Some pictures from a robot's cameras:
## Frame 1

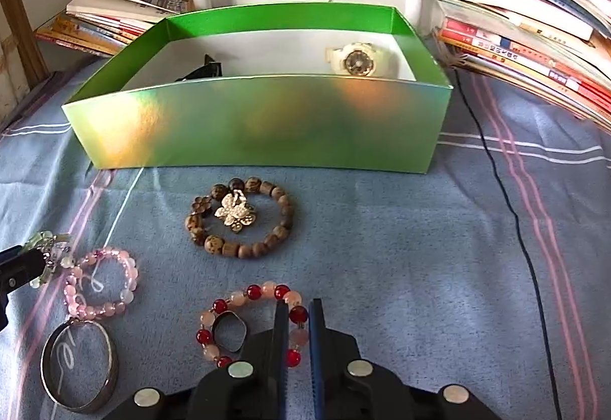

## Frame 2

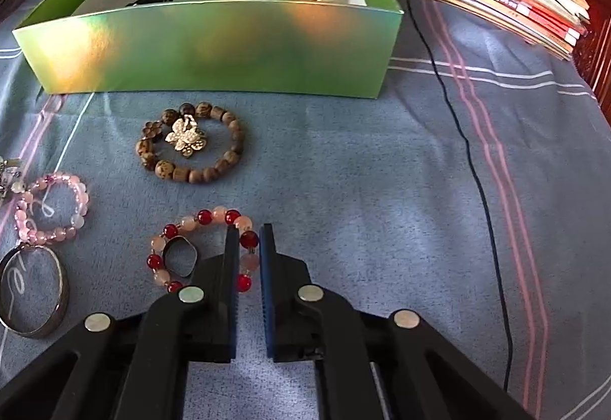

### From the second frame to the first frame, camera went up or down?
Up

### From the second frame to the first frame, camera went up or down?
Up

